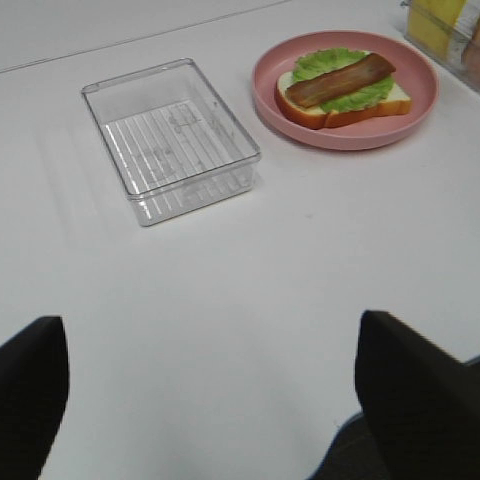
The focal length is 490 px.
Q1. Which half of a non-mirrored copy of this photo contains the brown bacon strip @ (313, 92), right or left?
A1. right

Q2. Hooking the brown bacon strip and towing it rightward across the picture would take it which way, away from the centre or toward the centre?
A2. away from the centre

